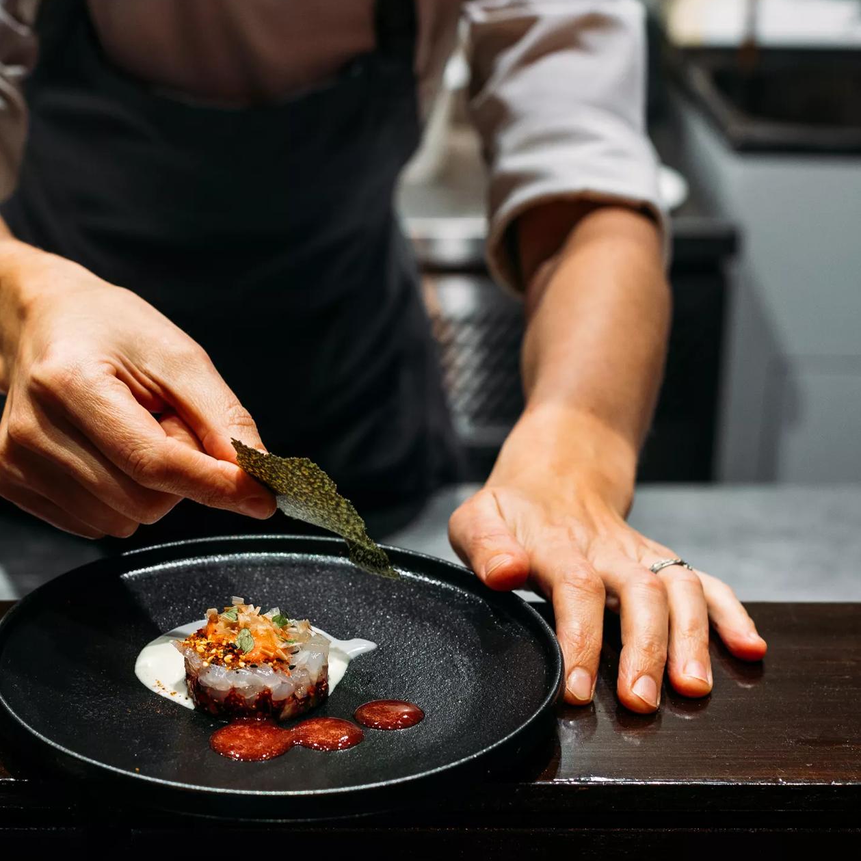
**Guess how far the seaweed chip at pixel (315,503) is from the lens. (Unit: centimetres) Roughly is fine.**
89 cm.

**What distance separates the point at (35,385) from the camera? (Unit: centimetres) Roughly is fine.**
90 cm.

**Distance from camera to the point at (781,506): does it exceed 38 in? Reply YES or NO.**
YES.

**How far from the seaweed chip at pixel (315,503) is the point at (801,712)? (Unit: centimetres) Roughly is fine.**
24 cm.

